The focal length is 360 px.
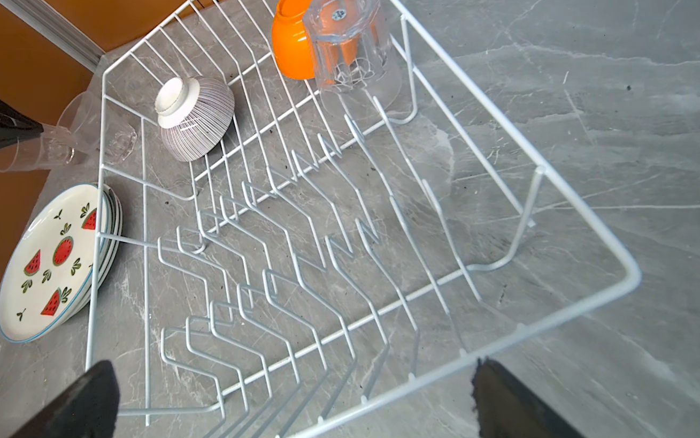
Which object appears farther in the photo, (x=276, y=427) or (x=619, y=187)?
(x=276, y=427)

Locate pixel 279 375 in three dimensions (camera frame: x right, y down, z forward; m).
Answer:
(-0.064, 0.126, 0.326)

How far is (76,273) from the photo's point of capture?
1.406ft

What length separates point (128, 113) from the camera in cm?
57.7

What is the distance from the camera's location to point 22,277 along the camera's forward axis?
1.529 feet

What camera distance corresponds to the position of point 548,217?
29.3 cm

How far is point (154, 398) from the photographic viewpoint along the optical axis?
1.196ft

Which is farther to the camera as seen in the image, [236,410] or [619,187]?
[236,410]

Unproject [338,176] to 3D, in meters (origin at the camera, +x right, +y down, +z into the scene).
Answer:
(-0.015, -0.042, 0.370)

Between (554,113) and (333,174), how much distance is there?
0.20 metres

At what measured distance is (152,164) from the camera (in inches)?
19.66

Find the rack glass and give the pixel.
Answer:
[348,35]

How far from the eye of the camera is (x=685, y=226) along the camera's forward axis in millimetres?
265

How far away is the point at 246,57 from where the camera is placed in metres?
0.50

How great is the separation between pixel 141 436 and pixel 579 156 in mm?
456

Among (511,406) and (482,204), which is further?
(482,204)

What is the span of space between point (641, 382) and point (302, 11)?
1.245ft

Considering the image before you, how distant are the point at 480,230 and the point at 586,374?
102 millimetres
